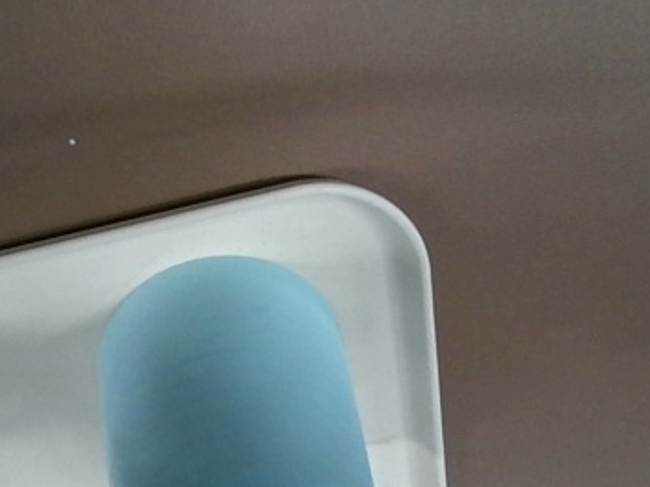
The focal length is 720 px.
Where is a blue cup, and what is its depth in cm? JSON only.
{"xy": [238, 452], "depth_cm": 14.6}
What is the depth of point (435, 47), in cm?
19.1
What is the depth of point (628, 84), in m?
0.20
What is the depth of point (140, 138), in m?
0.19
